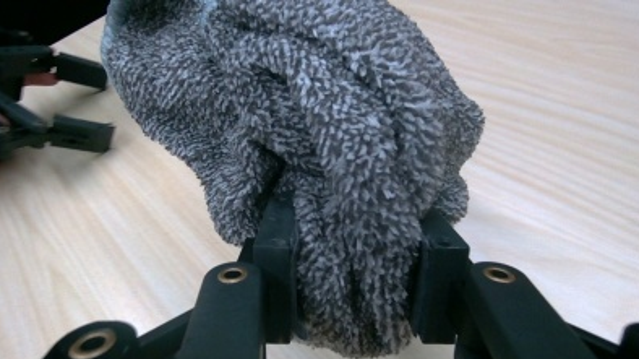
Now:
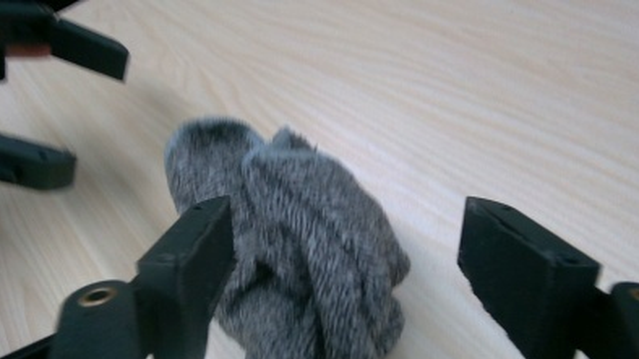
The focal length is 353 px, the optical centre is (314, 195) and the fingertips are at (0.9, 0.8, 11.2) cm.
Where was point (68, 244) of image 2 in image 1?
[90, 228]
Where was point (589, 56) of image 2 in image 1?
[592, 32]
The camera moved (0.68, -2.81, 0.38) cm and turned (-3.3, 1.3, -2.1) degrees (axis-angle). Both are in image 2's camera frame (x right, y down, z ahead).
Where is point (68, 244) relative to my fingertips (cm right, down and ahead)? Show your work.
In image 1: (90, 228)
Lens distortion: small
Without the rotation = (90, 228) rotated by (3.3, -1.3, 2.1) degrees = (79, 199)
Disparity in y = 199 - 244 = -45 px
Pixels from centre = 199 - 195 = 4 px
Depth = (focal length * move down - pixels from centre * move ahead) / disparity = (353 * (-2.81) - 4 * 0.38) / (-45) = (-991.93 - 1.52) / (-45) = -993.45 / (-45) = 22.1 cm
Right of the camera ≈ -15.6 cm
Down from the camera ≈ 3.1 cm
Offset = (right, down, depth) - fingertips = (-15.6, 3.1, 22.1) - (0.9, 0.8, 11.2) = (-16.5, 2.3, 10.9) cm
Is that point where the fingertips would close? no
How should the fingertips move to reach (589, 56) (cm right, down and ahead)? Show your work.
In image 1: (592, 32)
Lens distortion: small
Without the rotation = (592, 32) rotated by (3.3, -1.3, 2.1) degrees = (593, 20)
Disparity in y = 20 - 56 = -36 px
Pixels from centre = 20 - 195 = -175 px
Depth = (focal length * move down - pixels from centre * move ahead) / disparity = (353 * (-2.81) - (-175) * 0.38) / (-36) = (-991.93 - (-66.5)) / (-36) = -925.43 / (-36) = 25.7 cm
Right of the camera ≈ 20.2 cm
Down from the camera ≈ -10.3 cm
Offset = (right, down, depth) - fingertips = (20.2, -10.3, 25.7) - (0.9, 0.8, 11.2) = (19.3, -11.1, 14.5) cm
Is that point where the fingertips would close? no
